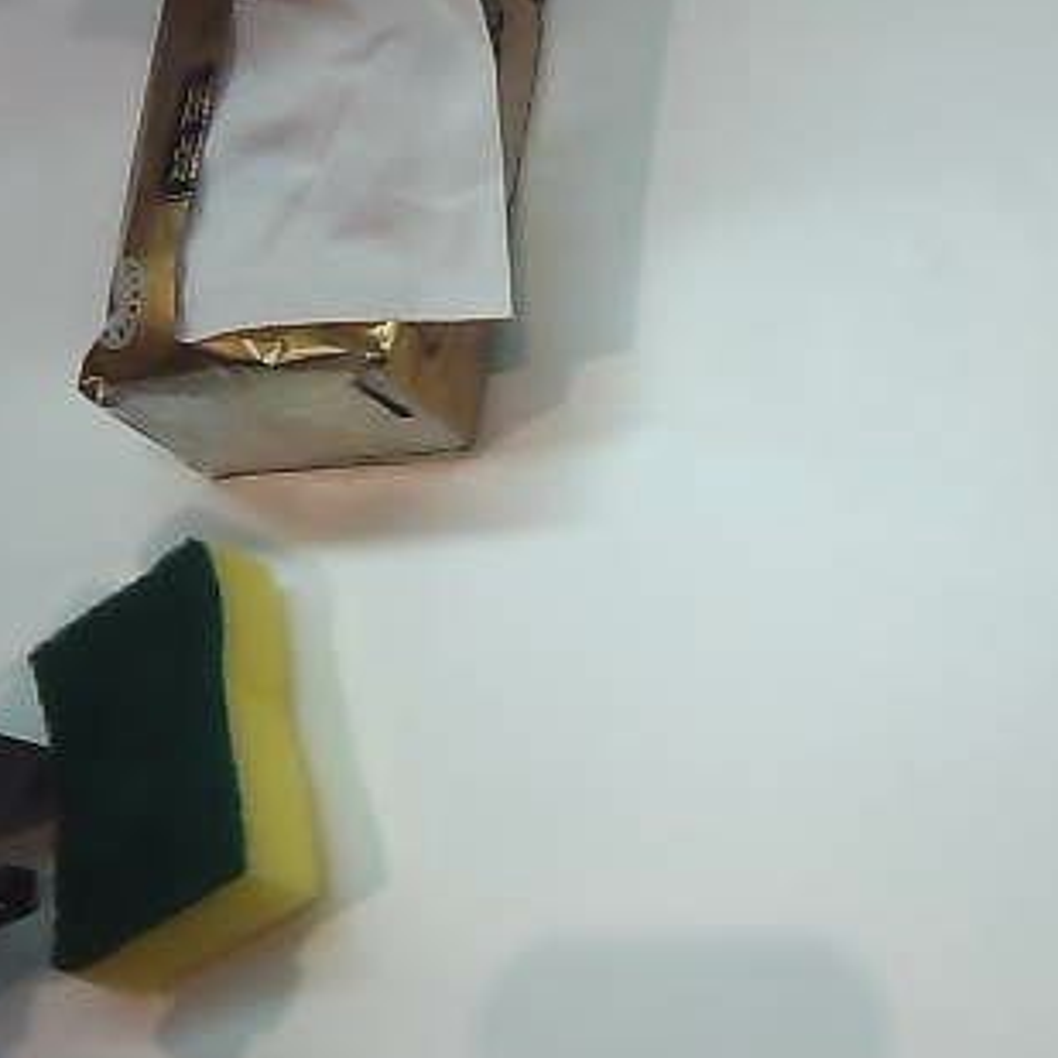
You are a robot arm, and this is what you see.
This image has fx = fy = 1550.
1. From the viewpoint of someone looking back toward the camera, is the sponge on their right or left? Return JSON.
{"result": "right"}
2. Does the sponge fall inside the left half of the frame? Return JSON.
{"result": "yes"}
